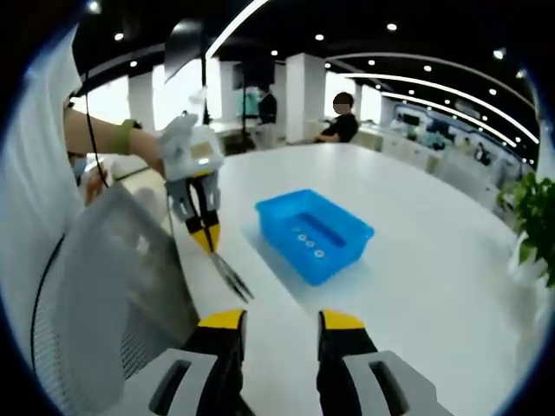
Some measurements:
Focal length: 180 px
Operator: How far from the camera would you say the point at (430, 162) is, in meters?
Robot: About 1.828 meters.
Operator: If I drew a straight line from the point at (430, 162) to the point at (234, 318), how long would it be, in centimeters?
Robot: About 288.3 centimeters.
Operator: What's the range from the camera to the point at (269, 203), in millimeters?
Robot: About 327 millimeters.
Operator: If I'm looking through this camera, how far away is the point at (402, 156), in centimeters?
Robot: About 206.4 centimeters.
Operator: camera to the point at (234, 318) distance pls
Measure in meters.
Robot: About 0.085 meters.
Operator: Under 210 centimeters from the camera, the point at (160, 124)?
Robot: No.
